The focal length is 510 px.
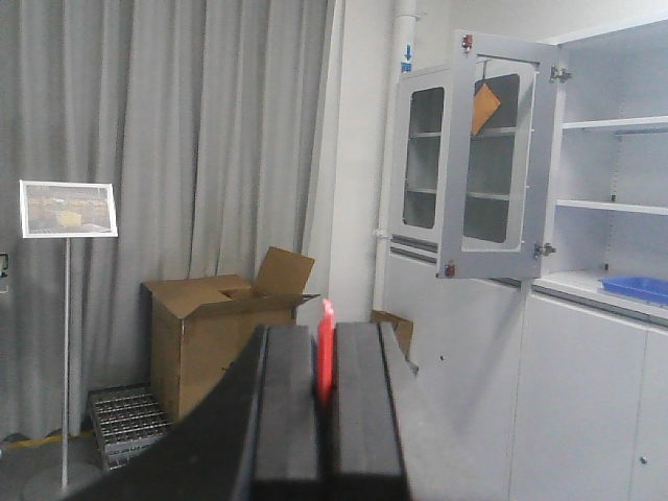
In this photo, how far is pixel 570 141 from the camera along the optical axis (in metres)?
1.827

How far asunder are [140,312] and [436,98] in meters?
1.645

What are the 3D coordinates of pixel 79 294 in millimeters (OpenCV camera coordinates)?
(-1005, 279, 2152)

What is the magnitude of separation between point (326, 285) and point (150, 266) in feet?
2.893

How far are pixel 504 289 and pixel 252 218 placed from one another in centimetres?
123.0

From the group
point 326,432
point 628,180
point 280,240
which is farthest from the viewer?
point 280,240

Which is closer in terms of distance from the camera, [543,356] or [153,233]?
[543,356]

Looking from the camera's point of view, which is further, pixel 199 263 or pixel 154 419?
pixel 199 263

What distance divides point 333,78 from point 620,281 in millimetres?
1584

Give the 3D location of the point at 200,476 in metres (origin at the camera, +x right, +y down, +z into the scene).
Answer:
(-0.015, 0.031, 0.065)

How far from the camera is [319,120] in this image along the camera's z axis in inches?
101.08

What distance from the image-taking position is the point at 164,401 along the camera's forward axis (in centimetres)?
204.2

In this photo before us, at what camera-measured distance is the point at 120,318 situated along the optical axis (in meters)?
2.332

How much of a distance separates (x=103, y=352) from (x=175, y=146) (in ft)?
3.201

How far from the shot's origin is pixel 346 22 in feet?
8.408

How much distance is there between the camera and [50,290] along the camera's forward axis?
6.911ft

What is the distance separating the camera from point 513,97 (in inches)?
72.09

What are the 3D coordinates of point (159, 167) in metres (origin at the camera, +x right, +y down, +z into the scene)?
(-0.729, -0.270, 2.312)

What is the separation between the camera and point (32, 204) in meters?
1.657

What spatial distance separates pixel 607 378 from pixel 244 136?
1.771m

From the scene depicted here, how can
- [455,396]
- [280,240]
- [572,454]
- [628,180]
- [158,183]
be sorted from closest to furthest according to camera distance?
[572,454]
[628,180]
[455,396]
[158,183]
[280,240]

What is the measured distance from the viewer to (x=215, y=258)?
2510 mm

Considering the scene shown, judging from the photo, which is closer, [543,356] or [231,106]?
[543,356]
